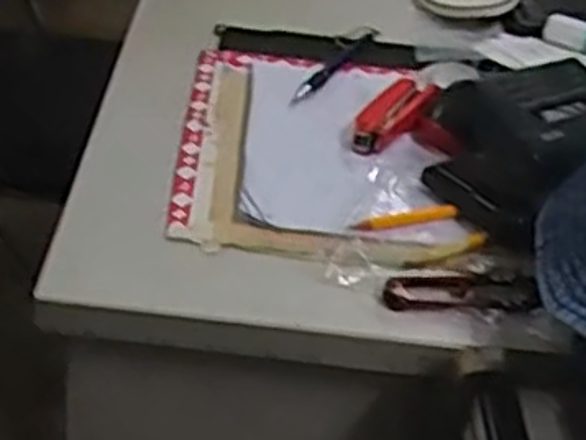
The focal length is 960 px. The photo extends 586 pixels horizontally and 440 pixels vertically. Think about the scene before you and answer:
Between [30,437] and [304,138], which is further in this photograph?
[30,437]

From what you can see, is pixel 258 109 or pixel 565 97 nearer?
pixel 565 97

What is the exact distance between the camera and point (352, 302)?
0.539 meters

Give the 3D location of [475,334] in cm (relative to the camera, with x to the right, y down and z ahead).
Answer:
(9.9, 6.2, 53.2)

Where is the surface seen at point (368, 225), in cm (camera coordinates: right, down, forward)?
(4.5, 0.4, 58.0)

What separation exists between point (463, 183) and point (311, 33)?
10.55 inches

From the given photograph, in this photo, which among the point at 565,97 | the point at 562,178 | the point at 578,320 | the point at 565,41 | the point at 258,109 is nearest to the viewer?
the point at 578,320

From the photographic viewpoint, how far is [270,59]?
759 millimetres

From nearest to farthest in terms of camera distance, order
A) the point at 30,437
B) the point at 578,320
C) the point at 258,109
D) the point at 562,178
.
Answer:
the point at 578,320 → the point at 562,178 → the point at 258,109 → the point at 30,437

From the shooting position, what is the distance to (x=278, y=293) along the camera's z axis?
53.3cm

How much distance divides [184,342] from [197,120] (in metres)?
0.211

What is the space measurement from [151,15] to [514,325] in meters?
0.432

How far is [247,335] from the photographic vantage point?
51.2cm

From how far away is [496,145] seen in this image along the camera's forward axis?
59.4cm

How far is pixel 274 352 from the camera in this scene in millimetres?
515

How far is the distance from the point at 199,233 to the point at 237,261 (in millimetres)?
30

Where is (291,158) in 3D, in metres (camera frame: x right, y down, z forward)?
(-0.001, -0.040, 0.637)

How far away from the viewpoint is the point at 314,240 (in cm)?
57.4

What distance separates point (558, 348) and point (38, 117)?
3.638 feet

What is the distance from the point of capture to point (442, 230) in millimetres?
587

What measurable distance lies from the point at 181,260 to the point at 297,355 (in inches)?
3.60

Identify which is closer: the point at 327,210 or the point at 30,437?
the point at 327,210

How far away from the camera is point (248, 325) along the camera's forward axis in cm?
51.1
